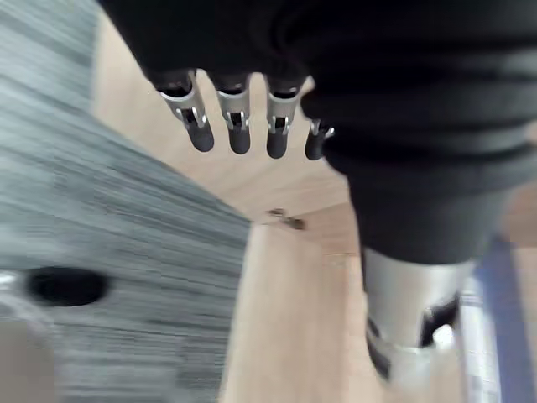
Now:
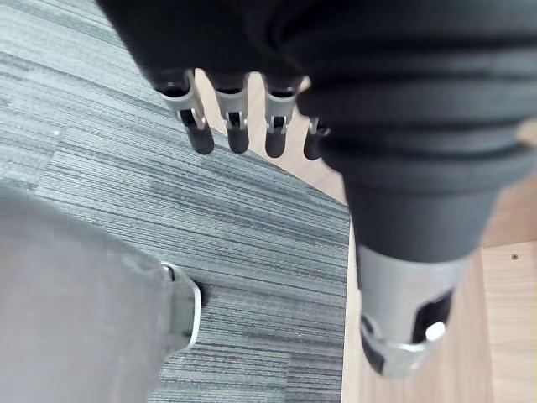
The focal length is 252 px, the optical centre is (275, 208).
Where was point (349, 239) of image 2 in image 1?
[250, 243]
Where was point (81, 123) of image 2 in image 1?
out of view
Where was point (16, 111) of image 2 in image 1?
out of view
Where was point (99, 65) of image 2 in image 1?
[8, 57]
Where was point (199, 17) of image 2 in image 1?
on the gripper
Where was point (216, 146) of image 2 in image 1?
[129, 149]
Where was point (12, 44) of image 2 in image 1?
out of view
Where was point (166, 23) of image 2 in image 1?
on the gripper
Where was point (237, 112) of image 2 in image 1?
on the gripper
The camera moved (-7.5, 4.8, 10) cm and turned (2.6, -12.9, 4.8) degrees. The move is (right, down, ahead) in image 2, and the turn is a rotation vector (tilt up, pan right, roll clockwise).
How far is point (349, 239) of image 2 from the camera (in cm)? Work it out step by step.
Match in image 1: (250, 243)
Lens distortion: small
Corrected for the turn = (250, 243) rotated by (-2.6, 12.9, -4.8) degrees = (311, 255)
Parallax in x = 311 - 349 = -38 px
Pixels from centre = 311 - 275 = 36 px
Depth = (focal length * move right - pixels from centre * move ahead) / parallax = (252 * (-7.5) - 36 * 10) / (-38) = (-1890 - 360) / (-38) = -2250 / (-38) = 59.2 cm
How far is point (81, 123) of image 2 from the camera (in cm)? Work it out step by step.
Match in image 1: out of view, so can't triangulate
Depth ≈ 44.5 cm
